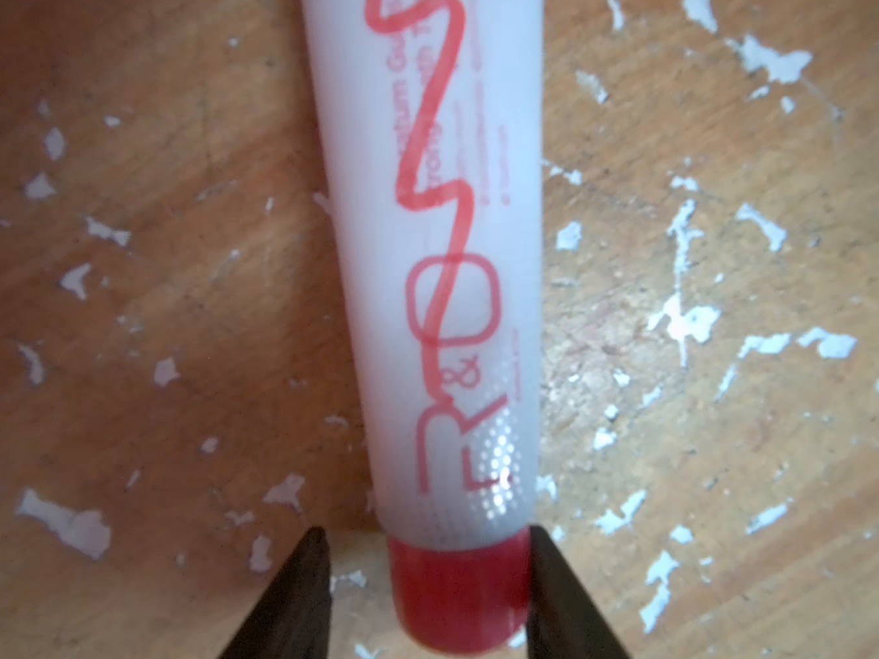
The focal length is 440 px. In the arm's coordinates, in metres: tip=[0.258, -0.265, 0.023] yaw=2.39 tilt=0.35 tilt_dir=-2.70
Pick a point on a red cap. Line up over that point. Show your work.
Red cap: pixel (459, 592)
Spot straight below the gripper: (420, 551)
Error right in the image: about 0.006 m
Error up in the image: about 0.003 m
Image right, in the arm's axes = (cos(yaw), sin(yaw)) = (cos(2.39), sin(2.39)) = (-0.731, 0.683)
Image up, in the arm's axes = (-sin(yaw), cos(yaw)) = (-0.683, -0.731)
Move = error right * image right + error up * image up = 0.006 * (-0.731, 0.683) + 0.003 * (-0.683, -0.731) = (-0.006, 0.002) m
Goal = tip + move = (0.258, -0.265) + (-0.006, 0.002) = (0.252, -0.263) m
Length of the move = sqrt((-0.006)^2 + 0.002^2) = 0.006 m
Lined up before the move (within 0.02 m)? 0.006 < 0.02, so yes
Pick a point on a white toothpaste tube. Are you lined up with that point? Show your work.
White toothpaste tube: pixel (442, 225)
Spot straight below the gripper: (420, 551)
Error right in the image: about 0.001 m
Error up in the image: about 0.065 m
Image right, in the arm's axes = (cos(yaw), sin(yaw)) = (cos(2.39), sin(2.39)) = (-0.731, 0.683)
Image up, in the arm's axes = (-sin(yaw), cos(yaw)) = (-0.683, -0.731)
Move = error right * image right + error up * image up = 0.001 * (-0.731, 0.683) + 0.065 * (-0.683, -0.731) = (-0.045, -0.047) m
Goal = tip + move = (0.258, -0.265) + (-0.045, -0.047) = (0.213, -0.312) m
Length of the move = sqrt((-0.045)^2 + (-0.047)^2) = 0.065 m
Lined up (within 0.02 m)? 0.065 >= 0.02, so no
